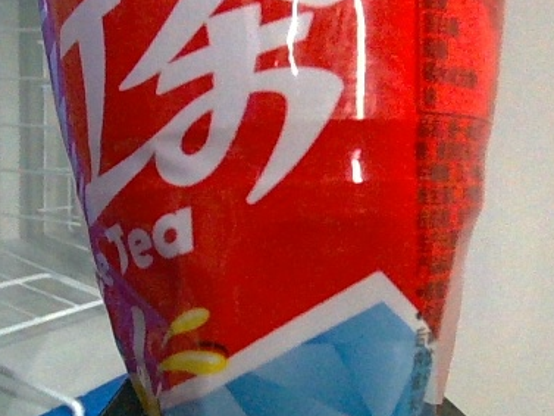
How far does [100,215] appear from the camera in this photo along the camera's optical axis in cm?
6.9

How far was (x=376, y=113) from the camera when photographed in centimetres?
6.4

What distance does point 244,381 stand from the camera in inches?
2.48

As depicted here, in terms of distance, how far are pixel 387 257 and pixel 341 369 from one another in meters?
0.013

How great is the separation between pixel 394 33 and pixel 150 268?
37mm

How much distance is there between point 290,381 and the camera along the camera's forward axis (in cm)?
6.3

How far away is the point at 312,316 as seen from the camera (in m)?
0.063

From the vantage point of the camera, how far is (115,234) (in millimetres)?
68

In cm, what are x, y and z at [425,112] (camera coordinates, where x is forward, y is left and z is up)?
(6.6, -1.6, 1.0)

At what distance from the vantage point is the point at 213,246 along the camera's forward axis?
63 millimetres

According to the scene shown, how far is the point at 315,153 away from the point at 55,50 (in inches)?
1.42

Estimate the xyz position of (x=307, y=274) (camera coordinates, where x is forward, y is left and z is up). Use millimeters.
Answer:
(62, -3, -7)

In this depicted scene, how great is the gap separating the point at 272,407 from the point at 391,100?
0.035 meters

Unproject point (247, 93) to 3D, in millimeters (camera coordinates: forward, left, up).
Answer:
(62, 3, 12)

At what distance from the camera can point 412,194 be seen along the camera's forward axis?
65 millimetres

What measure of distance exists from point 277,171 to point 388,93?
0.015 meters

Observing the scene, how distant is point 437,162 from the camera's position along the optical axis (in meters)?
0.066
